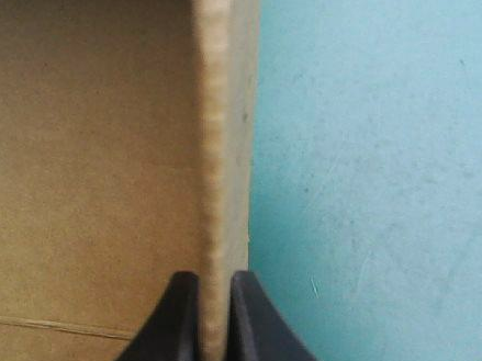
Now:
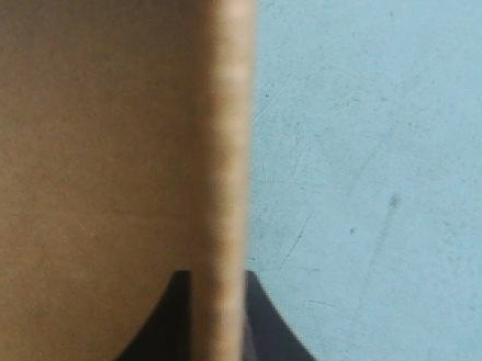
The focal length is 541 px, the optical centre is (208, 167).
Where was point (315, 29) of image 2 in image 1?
[361, 96]
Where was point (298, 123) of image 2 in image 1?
[353, 221]
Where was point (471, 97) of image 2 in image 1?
out of view
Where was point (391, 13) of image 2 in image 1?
[460, 61]
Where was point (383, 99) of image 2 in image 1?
[467, 175]
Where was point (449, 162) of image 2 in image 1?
out of view
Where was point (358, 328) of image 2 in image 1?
out of view
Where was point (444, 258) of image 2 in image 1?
out of view
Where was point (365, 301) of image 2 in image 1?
out of view
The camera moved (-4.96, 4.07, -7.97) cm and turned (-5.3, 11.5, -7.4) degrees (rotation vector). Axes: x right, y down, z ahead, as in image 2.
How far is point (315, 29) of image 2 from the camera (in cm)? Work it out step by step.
Match in image 1: (361, 96)
Lens distortion: small
Without the rotation = (361, 96) rotated by (5.3, -11.5, 7.4) degrees = (261, 61)
Parallax in x = 261 - 315 = -54 px
Pixels from centre = 261 - 208 = 53 px
Depth = (focal length * move right - pixels from centre * move ahead) / parallax = (541 * (-4.96) - 53 * (-7.97)) / (-54) = (-2683.36 - (-422.41)) / (-54) = -2260.95 / (-54) = 41.9 cm
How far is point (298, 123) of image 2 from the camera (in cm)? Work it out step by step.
Match in image 1: (353, 221)
Lens distortion: small
Without the rotation = (353, 221) rotated by (5.3, -11.5, 7.4) degrees = (236, 181)
Parallax in x = 236 - 298 = -62 px
Pixels from centre = 236 - 208 = 28 px
Depth = (focal length * move right - pixels from centre * move ahead) / parallax = (541 * (-4.96) - 28 * (-7.97)) / (-62) = (-2683.36 - (-223.16)) / (-62) = -2460.2 / (-62) = 39.7 cm
